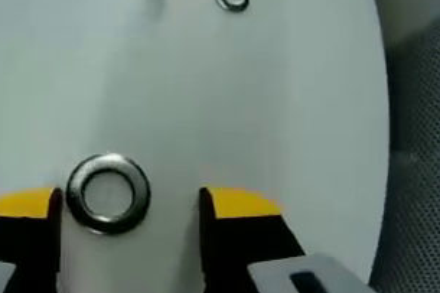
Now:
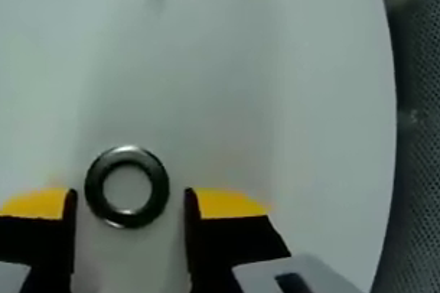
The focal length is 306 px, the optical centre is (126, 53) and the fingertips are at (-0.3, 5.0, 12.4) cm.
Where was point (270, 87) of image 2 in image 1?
[261, 108]
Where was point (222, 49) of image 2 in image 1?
[215, 69]
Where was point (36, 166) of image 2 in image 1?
[25, 167]
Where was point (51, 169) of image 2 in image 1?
[38, 171]
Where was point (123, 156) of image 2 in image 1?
[105, 163]
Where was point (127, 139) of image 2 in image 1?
[114, 147]
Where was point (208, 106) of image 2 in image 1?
[197, 121]
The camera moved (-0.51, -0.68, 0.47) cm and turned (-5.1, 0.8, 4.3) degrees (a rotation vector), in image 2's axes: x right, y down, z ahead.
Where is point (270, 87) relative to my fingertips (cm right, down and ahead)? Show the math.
Match in image 1: (261, 108)
Lens distortion: too large to triangulate
Depth by eye ≈ 13.9 cm
Right of the camera ≈ 7.1 cm
Down from the camera ≈ 1.7 cm
From the fingertips = (right, down, depth) - fingertips = (7.1, 1.7, 13.9) - (-0.3, 5.0, 12.4) = (7.4, -3.3, 1.5) cm
If I closed now, would that point be between the fingertips? no
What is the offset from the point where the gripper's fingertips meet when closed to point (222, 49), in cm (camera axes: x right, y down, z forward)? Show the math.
Match in image 1: (215, 69)
Lens distortion: small
With the camera's turn undone = (215, 69) rotated by (5.1, -0.8, -4.3) degrees = (210, 35)
Shift in y = 35 - 49 = -14 px
Pixels from centre = 35 - 53 = -18 px
Depth = (focal length * move down - pixels from centre * move ahead) / shift = (306 * (-0.68) - (-18) * 0.47) / (-14) = (-208.08 - (-8.46)) / (-14) = -199.62 / (-14) = 14.3 cm
Right of the camera ≈ 4.7 cm
Down from the camera ≈ -0.2 cm
From the fingertips = (right, down, depth) - fingertips = (4.7, -0.2, 14.3) - (-0.3, 5.0, 12.4) = (5.0, -5.2, 1.9) cm
If I closed now, would that point be between the fingertips? no
